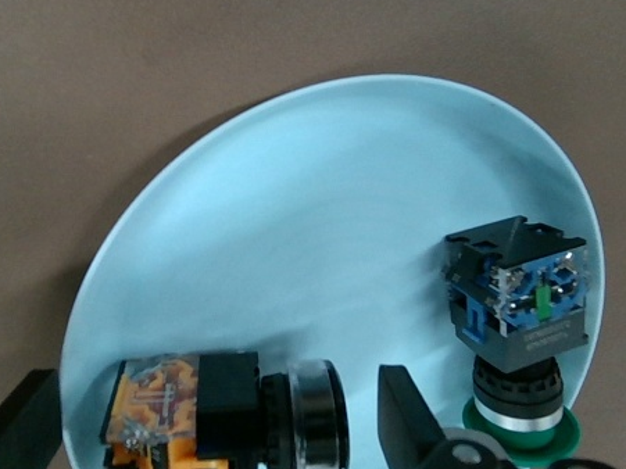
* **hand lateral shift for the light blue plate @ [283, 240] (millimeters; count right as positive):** +19
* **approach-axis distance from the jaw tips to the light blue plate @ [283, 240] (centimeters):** 1
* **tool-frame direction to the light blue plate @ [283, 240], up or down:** up
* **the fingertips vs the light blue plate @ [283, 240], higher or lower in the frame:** lower
